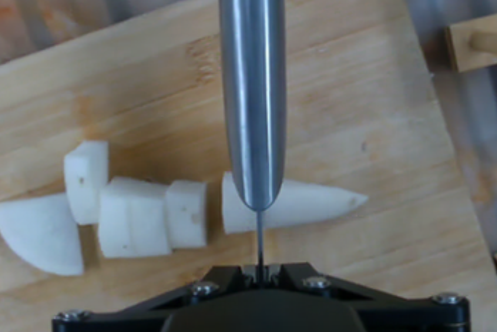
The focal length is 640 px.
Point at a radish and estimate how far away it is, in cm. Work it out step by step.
Position in the image: (34, 220)
Edges: (6, 243), (78, 232)
Apparent size = sqrt((78 - 6)**2 + (243 - 232)**2) = 73 px
Physical size ~ 3.2 cm
Distance from the camera = focal length * physical size / apparent size = 640 * 3.2 / 73 = 28.1 cm
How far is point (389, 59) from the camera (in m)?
0.290
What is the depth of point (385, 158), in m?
0.295
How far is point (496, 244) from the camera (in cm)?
31.5
